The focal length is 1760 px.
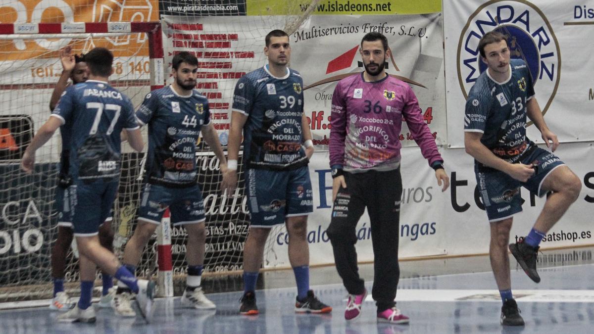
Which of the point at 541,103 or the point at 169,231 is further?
the point at 541,103

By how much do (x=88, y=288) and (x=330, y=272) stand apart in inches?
210

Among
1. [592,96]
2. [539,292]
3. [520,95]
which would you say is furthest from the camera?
[592,96]

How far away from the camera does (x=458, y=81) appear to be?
783 inches

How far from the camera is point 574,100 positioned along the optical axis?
20.9 m

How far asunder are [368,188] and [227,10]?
6167mm

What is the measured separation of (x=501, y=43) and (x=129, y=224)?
670cm

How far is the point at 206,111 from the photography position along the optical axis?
14.0 m

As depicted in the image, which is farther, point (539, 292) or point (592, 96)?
point (592, 96)

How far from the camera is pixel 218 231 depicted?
18.3 meters

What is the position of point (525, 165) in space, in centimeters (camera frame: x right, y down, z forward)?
(152, -1, 1167)

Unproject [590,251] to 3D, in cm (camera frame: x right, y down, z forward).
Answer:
(334, 96, 1995)

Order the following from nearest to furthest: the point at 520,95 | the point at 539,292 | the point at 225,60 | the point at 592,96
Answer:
the point at 520,95 → the point at 539,292 → the point at 225,60 → the point at 592,96

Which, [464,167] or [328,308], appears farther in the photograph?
[464,167]

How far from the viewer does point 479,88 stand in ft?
39.0

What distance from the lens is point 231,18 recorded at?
59.1 feet

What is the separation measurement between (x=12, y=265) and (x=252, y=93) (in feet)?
15.3

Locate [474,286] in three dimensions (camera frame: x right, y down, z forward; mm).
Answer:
(1584, 1062, 15641)

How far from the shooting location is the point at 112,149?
41.5 ft

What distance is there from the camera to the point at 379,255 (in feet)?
40.2

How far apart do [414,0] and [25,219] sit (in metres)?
5.25

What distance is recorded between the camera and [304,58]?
18781 millimetres

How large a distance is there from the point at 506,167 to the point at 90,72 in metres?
3.09
